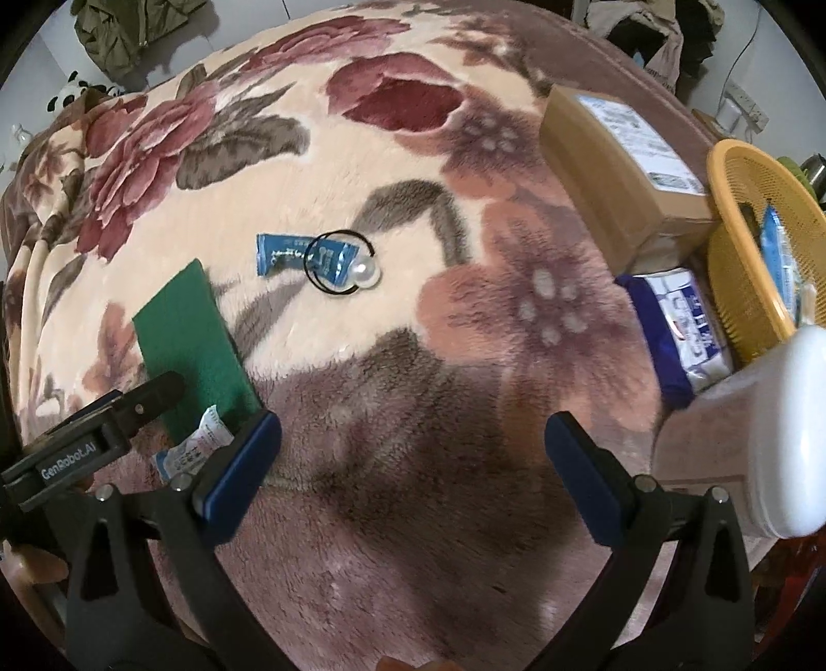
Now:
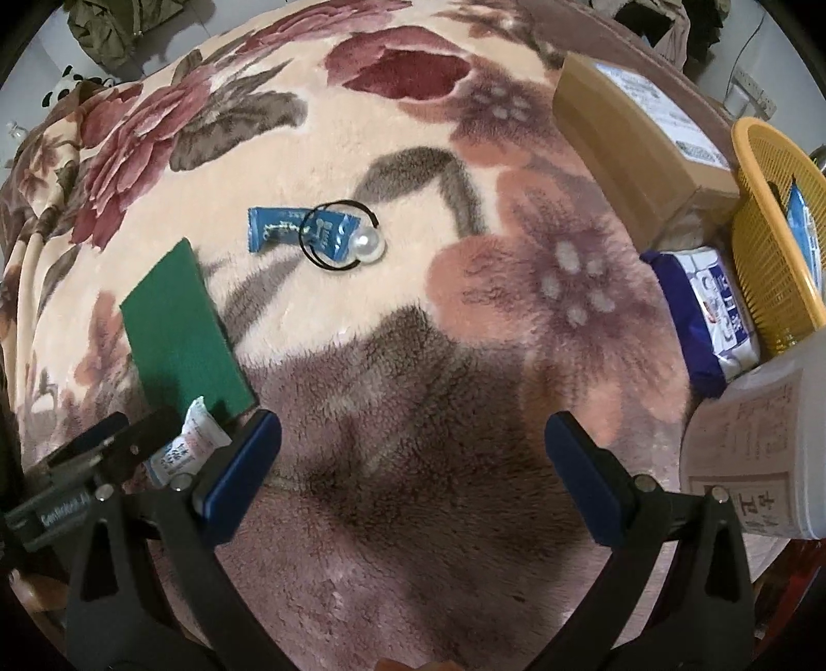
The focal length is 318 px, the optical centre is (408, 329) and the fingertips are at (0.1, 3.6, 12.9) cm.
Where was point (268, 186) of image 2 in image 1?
[274, 212]
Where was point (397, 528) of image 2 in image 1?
[389, 523]
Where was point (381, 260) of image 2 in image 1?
[377, 286]
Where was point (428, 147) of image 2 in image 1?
[421, 180]
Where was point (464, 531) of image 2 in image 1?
[449, 526]
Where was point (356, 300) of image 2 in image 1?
[355, 321]
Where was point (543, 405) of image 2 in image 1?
[518, 415]
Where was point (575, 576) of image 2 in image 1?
[551, 569]
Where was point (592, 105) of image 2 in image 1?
[573, 138]
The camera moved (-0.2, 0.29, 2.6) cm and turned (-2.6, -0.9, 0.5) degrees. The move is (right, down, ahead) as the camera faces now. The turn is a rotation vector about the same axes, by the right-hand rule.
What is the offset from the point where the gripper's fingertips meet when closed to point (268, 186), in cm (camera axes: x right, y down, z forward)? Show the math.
Match in image 1: (274, 212)
Lens distortion: too large to triangulate
Estimated depth ≈ 23.2 cm
Right of the camera ≈ -11.9 cm
Down from the camera ≈ -12.1 cm
Offset = (right, down, depth) - fingertips = (-11.9, -12.1, 23.2) - (0.1, 3.6, 12.9) = (-12.0, -15.7, 10.3) cm
If I closed now, would that point be between the fingertips? no
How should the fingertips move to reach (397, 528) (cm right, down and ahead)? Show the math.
Match in image 1: (389, 523)
Lens distortion: large, but it mostly cancels out here
With the camera's turn undone = (389, 523) rotated by (2.6, 0.9, -0.5) degrees = (396, 504)
Disparity in y = 504 - 528 = -24 px
Pixels from centre = 504 - 329 = 175 px
Depth = (focal length × move down - pixels from centre × move ahead) / disparity = (318 × 0.29 - 175 × 2.6) / (-24) = (92.22 - 455) / (-24) = -362.78 / (-24) = 15.1 cm
Right of the camera ≈ -0.6 cm
Down from the camera ≈ 11.1 cm
Offset = (right, down, depth) - fingertips = (-0.6, 11.1, 15.1) - (0.1, 3.6, 12.9) = (-0.7, 7.5, 2.2) cm
If I closed now, would that point be between the fingertips? no
